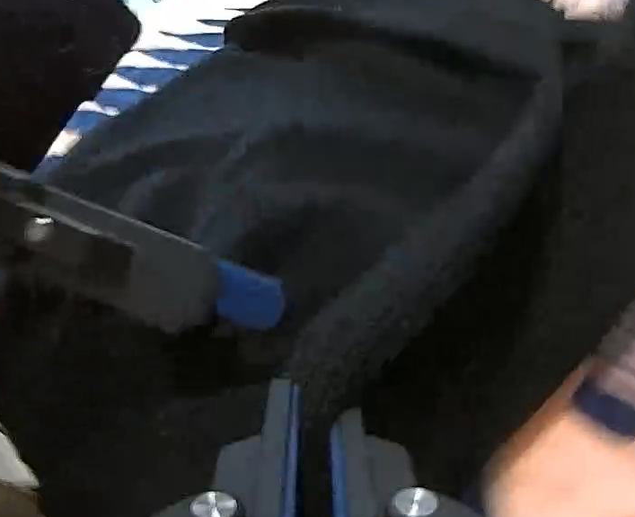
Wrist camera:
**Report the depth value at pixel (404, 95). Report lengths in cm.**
Maybe 30.1 cm.

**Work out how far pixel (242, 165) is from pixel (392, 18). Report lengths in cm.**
My estimate is 16.5 cm.

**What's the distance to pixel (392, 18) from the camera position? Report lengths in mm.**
About 346 mm from the camera.

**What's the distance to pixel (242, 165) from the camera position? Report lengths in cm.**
Somewhere near 26.8 cm.

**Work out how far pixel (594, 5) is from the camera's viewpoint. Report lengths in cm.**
Maybe 44.7 cm.

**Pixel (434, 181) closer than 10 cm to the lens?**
no

